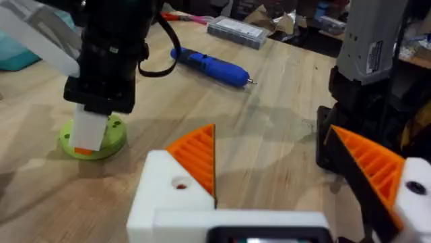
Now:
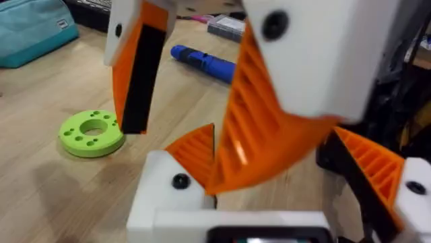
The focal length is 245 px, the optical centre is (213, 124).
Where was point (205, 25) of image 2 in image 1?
[205, 26]
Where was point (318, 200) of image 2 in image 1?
[318, 201]
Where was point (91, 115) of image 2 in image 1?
hidden
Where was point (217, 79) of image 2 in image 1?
[217, 81]
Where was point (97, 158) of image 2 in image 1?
[97, 160]
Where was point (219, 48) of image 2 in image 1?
[219, 49]
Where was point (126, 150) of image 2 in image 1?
[126, 152]
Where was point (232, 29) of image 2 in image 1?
[232, 30]
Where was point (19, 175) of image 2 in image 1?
[19, 178]
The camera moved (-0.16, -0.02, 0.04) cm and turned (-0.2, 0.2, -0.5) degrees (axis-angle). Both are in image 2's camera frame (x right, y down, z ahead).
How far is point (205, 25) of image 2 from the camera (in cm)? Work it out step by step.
Same point in image 1: (205, 26)
Lens distortion: small
Without the rotation = (205, 26) rotated by (0.2, -0.2, 0.5) degrees = (205, 25)
Shift in x = 205 - 205 = 0 px, too small to triangulate
Depth by eye ≈ 87.2 cm
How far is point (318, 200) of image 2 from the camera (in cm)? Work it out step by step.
Same point in image 1: (318, 201)
Lens distortion: small
Without the rotation = (318, 201) rotated by (0.2, -0.2, 0.5) degrees = (316, 201)
Shift in x = 316 - 318 = -2 px, too small to triangulate
Depth by eye ≈ 36.1 cm
